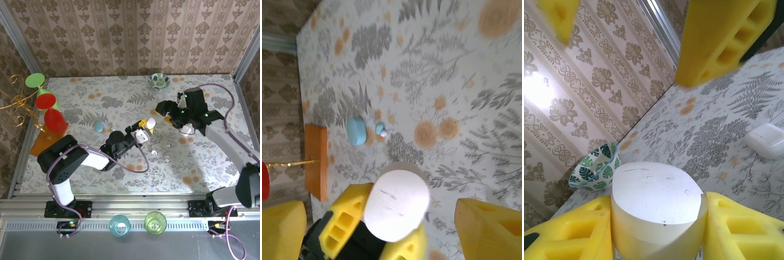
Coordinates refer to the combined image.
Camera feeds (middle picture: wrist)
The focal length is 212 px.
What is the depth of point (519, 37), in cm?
21.9
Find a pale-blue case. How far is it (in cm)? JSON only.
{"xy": [357, 132], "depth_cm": 42.2}
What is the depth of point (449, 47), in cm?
28.3
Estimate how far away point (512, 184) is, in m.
0.232
